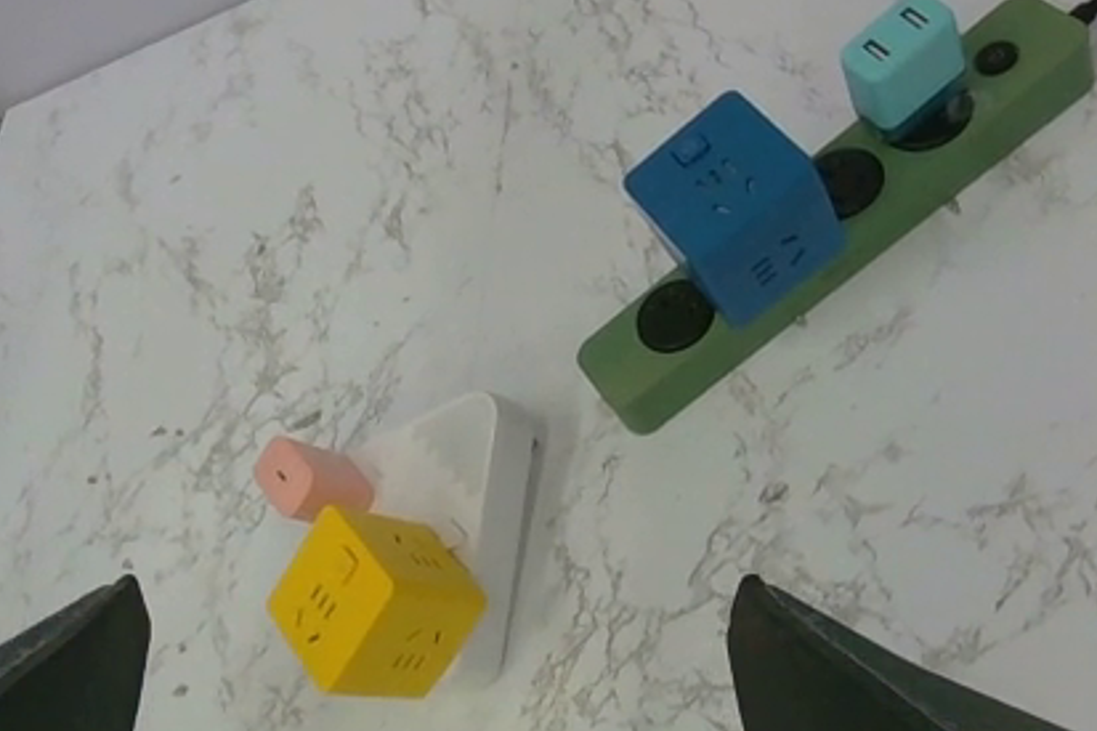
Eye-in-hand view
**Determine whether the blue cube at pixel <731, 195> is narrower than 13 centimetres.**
Yes.

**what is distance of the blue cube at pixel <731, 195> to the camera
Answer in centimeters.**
40.3

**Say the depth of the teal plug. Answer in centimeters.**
40.4

